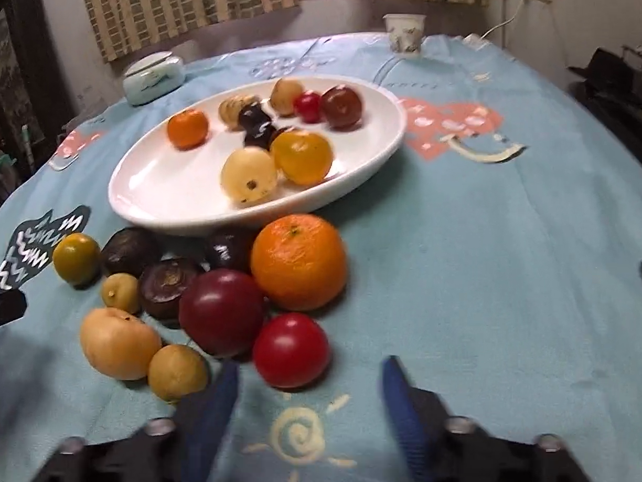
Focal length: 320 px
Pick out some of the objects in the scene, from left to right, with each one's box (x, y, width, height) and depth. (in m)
1. small yellow-brown fruit: [80, 308, 82, 73], 0.125 m
2. dark purple fruit: [100, 227, 62, 50], 0.183 m
3. small yellow-brown fruit: [101, 273, 39, 41], 0.164 m
4. white oval plate: [108, 75, 298, 160], 0.258 m
5. dark purple fruit: [140, 258, 64, 68], 0.161 m
6. small yellow-brown fruit: [147, 344, 61, 59], 0.128 m
7. dark purple fruit: [204, 227, 52, 47], 0.164 m
8. small yellow-brown fruit: [218, 95, 42, 36], 0.278 m
9. small yellow-brown fruit: [220, 146, 58, 58], 0.193 m
10. dark purple fruit: [238, 102, 34, 30], 0.265 m
11. dark purple fruit: [243, 122, 34, 29], 0.240 m
12. red cherry tomato: [252, 313, 78, 76], 0.123 m
13. small yellow-brown fruit: [269, 78, 36, 39], 0.278 m
14. red cherry tomato: [293, 91, 28, 32], 0.270 m
15. white paper cup: [383, 14, 42, 43], 0.410 m

